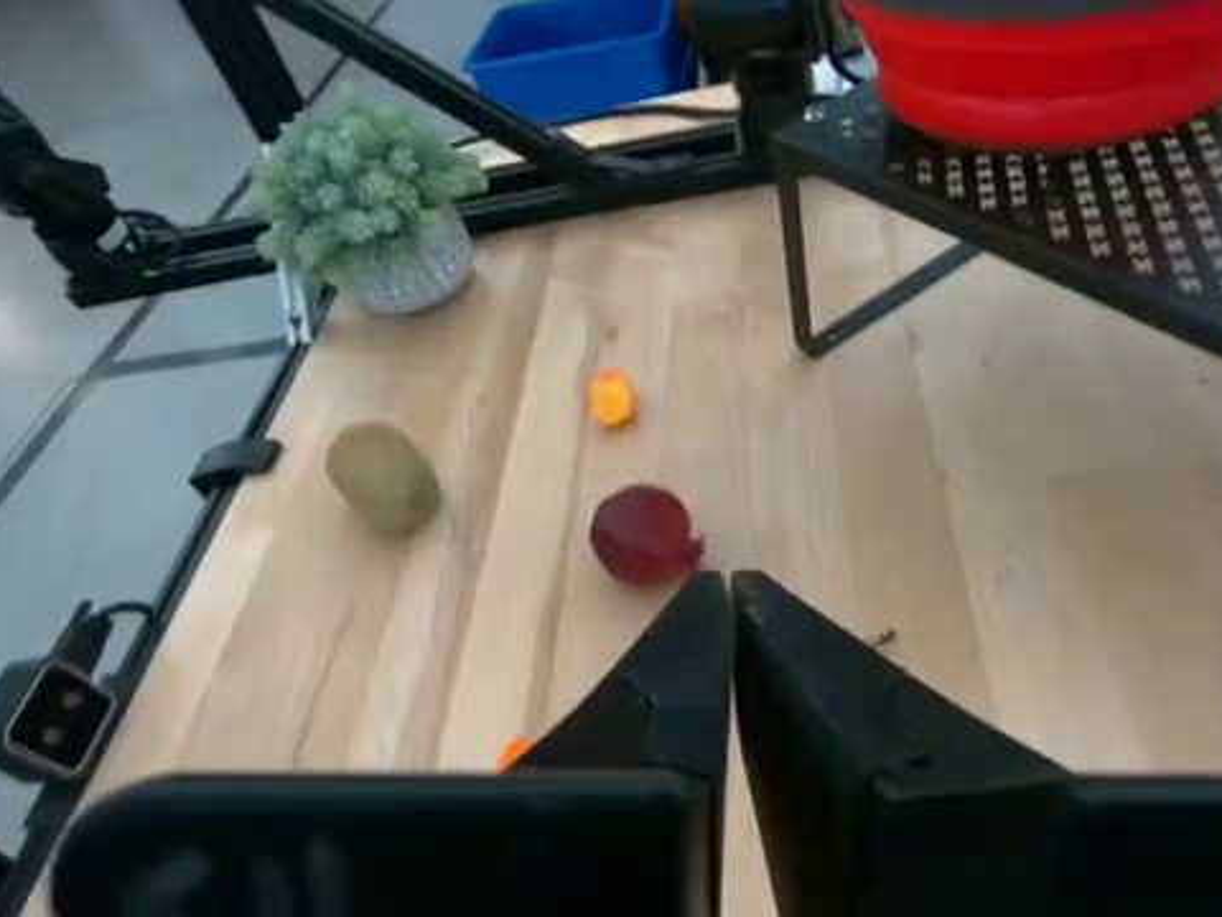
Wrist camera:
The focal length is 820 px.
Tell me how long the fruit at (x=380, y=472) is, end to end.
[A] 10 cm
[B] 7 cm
B
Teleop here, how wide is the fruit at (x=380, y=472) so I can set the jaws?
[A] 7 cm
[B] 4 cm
B
